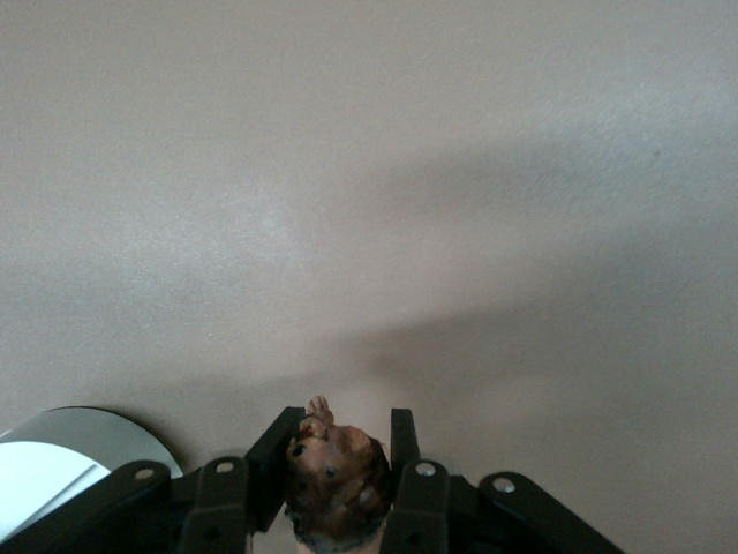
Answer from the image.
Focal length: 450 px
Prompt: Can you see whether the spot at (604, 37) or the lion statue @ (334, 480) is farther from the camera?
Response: the spot at (604, 37)

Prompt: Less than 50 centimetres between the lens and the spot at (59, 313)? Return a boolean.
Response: true

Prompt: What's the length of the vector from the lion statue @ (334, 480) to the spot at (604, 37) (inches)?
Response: 8.7 inches

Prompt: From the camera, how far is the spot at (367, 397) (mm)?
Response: 230 millimetres

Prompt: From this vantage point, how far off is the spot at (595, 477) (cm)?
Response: 23.3 centimetres

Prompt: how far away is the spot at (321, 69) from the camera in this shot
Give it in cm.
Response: 20.9 centimetres

